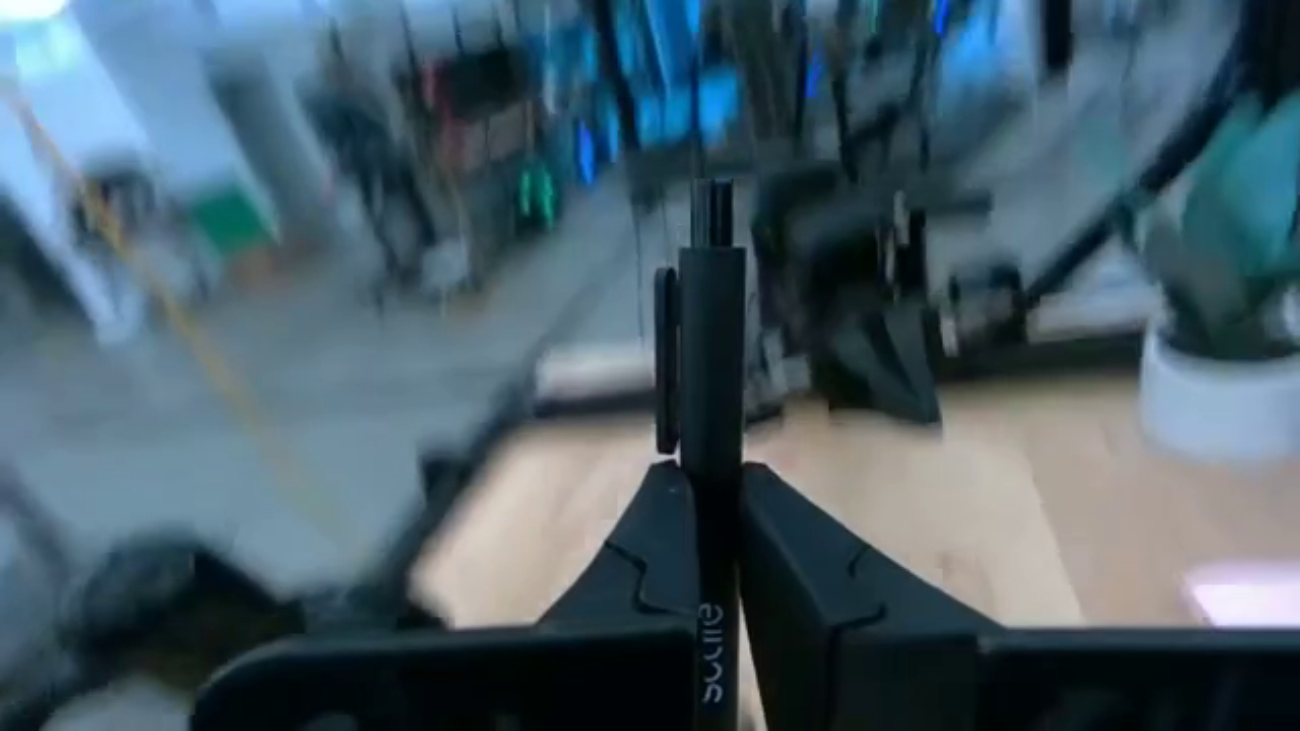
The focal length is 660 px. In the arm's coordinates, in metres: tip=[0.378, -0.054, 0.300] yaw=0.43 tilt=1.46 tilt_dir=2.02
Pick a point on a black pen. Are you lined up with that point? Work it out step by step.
Black pen: pixel (703, 386)
Spot straight below the gripper: (716, 486)
Offset right in the image ~ 0.002 m
Offset up in the image ~ -0.004 m
Image right, in the arm's axes = (cos(yaw), sin(yaw)) = (cos(0.43), sin(0.43)) = (0.909, 0.417)
Image up, in the arm's axes = (-sin(yaw), cos(yaw)) = (-0.417, 0.909)
Move = offset right * image right + offset up * image up = 0.002 * (0.909, 0.417) + (-0.004) * (-0.417, 0.909) = (0.003, -0.003) m
Target = tip + move = (0.378, -0.054) + (0.003, -0.003) = (0.381, -0.057) m
Length of the move = sqrt(0.003**2 + (-0.003)**2) = 0.004 m
Lined up (within 0.02 m)? 0.004 < 0.02, so yes
